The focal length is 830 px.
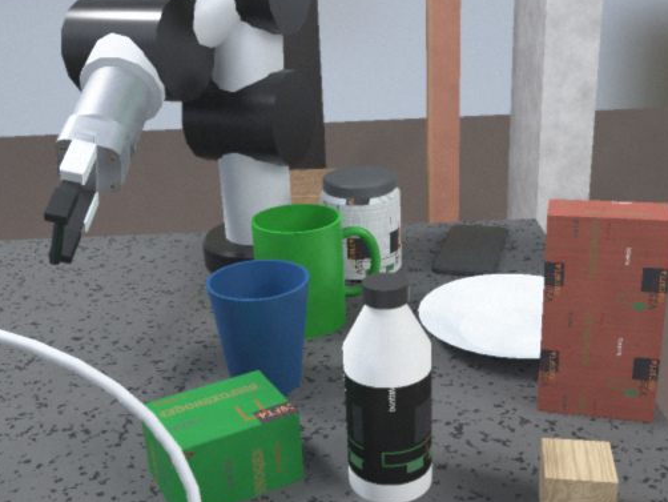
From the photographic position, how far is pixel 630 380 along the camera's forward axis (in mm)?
621

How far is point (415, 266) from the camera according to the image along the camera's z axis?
3.078 ft

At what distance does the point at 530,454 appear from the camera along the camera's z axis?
1.966 ft

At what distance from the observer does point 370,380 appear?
524mm

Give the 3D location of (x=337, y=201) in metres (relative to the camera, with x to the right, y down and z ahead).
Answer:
(0.003, -0.052, 0.874)

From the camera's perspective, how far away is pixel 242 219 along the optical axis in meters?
0.919

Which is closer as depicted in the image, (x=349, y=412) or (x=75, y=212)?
(x=349, y=412)

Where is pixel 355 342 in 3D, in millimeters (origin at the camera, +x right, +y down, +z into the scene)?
(14, 59, 529)

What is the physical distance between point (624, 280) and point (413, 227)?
0.483 m

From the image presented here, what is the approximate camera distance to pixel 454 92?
2490 mm

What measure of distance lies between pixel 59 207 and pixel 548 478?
0.409 metres

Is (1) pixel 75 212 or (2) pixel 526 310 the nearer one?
(1) pixel 75 212

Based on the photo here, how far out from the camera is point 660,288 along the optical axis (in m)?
0.589

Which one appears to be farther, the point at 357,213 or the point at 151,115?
the point at 357,213

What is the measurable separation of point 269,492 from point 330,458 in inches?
2.19

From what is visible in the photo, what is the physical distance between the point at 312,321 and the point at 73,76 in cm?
33.6

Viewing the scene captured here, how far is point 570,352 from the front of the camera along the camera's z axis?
626 mm
